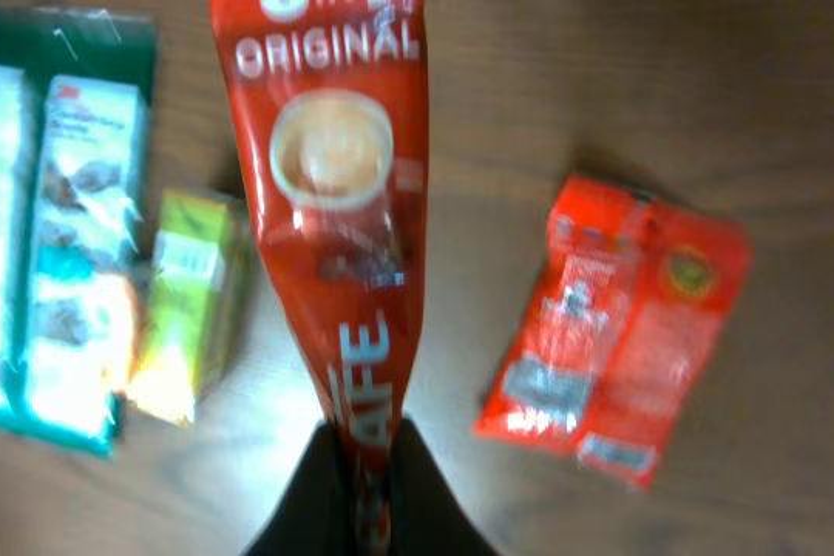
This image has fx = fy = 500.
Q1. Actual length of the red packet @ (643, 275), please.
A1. The estimated length of the red packet @ (643, 275) is 15.0 centimetres.

